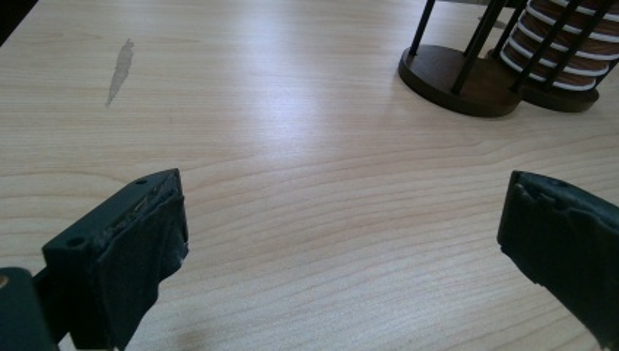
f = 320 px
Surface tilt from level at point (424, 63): 1°
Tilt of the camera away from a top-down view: 46°
